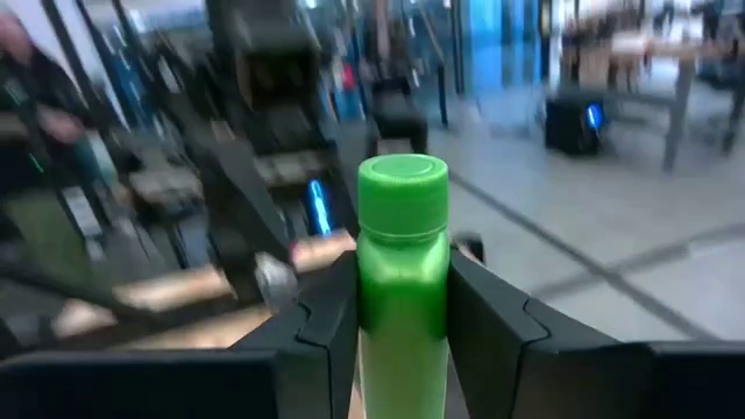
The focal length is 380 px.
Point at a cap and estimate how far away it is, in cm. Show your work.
Pixel: (402, 190)
Edge pixels: (359, 196), (447, 196)
Size in pixels = 447 − 359 = 88 px
True size ≈ 2.1 cm
Distance from the camera = focal length × true size ÷ size in pixels = 380 × 2.1 ÷ 88 = 9.1 cm
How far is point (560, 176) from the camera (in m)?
3.020
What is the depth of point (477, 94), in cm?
479.4
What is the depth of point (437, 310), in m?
0.094
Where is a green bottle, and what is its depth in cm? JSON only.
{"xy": [402, 242], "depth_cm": 9.1}
